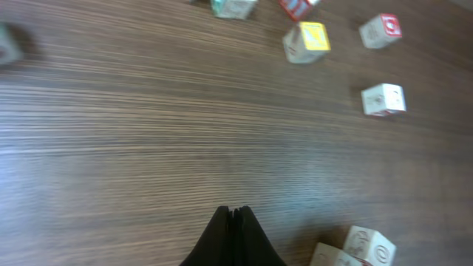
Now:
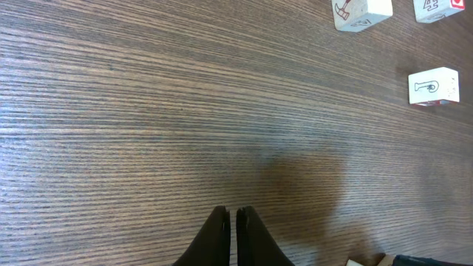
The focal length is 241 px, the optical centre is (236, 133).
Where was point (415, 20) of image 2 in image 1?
[365, 47]
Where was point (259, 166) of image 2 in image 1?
[230, 170]
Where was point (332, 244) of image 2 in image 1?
[300, 233]
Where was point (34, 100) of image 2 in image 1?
[70, 131]
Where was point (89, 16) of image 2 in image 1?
[106, 75]
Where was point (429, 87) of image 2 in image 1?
[377, 100]
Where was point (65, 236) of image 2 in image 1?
[91, 219]
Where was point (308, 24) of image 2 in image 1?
[265, 62]
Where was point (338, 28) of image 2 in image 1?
[291, 61]
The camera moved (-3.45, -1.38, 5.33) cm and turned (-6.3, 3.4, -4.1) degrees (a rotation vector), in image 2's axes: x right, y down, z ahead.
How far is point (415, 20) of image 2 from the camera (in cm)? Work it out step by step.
In image 1: (365, 47)
Lens distortion: small
With the camera's turn undone = (365, 47) rotated by (6.3, -3.4, 4.1) degrees = (359, 28)
Disparity in x = 359 - 415 = -56 px
Pixels from centre = 359 - 236 = 123 px
Depth = (focal length · move right - pixels from centre · move ahead) / disparity = (241 · (-3.45) - 123 · 5.33) / (-56) = (-831.45 - 655.59) / (-56) = -1487.04 / (-56) = 26.6 cm
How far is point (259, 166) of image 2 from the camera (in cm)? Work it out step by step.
In image 1: (230, 170)
Lens distortion: small
With the camera's turn undone = (230, 170) rotated by (6.3, -3.4, 4.1) degrees = (214, 142)
Disparity in x = 214 - 259 = -45 px
Pixels from centre = 214 - 236 = -22 px
Depth = (focal length · move right - pixels from centre · move ahead) / disparity = (241 · (-3.45) - (-22) · 5.33) / (-45) = (-831.45 - (-117.26)) / (-45) = -714.19 / (-45) = 15.9 cm
